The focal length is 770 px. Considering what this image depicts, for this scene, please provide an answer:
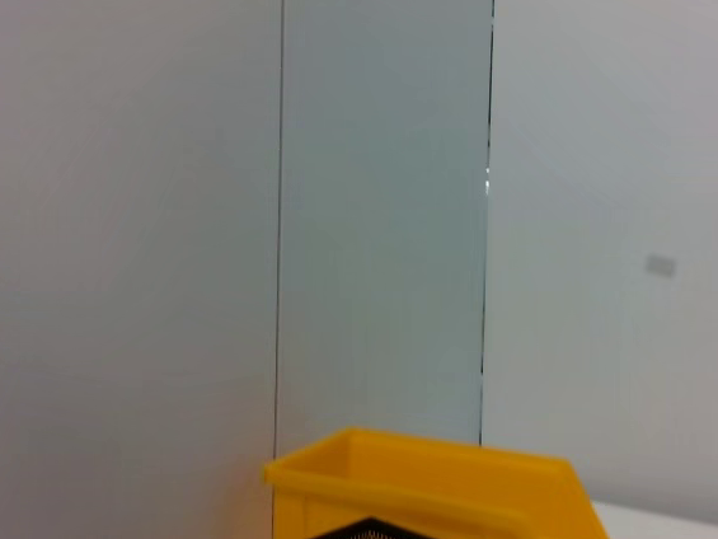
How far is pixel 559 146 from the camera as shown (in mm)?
932

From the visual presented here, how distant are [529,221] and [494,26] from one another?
0.243 m

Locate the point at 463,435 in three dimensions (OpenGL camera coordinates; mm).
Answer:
(126, -201, -940)

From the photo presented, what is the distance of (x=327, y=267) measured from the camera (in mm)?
680

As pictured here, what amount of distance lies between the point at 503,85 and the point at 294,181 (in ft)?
1.396

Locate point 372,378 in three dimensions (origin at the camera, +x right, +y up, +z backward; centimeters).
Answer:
(1.4, -10.6, -75.5)

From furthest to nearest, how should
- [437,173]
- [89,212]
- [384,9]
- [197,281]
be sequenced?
1. [437,173]
2. [384,9]
3. [197,281]
4. [89,212]

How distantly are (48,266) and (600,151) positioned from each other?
26.40 inches

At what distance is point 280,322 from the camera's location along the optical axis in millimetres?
627

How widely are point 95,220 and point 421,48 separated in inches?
17.96

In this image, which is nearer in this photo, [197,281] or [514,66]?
[197,281]

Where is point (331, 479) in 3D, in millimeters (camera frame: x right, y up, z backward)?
(-19, -140, -515)

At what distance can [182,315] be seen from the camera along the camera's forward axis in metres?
0.532

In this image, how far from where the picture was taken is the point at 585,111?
3.014ft

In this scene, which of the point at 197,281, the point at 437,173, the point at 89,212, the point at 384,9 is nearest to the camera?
the point at 89,212

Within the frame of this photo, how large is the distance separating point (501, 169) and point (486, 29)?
0.553ft

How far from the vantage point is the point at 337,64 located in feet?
2.239

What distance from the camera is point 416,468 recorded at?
2.054 ft

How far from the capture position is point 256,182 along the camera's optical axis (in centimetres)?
59.3

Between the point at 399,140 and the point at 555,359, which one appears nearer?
the point at 399,140

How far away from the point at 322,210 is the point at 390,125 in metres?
0.146

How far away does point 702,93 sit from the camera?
867 mm
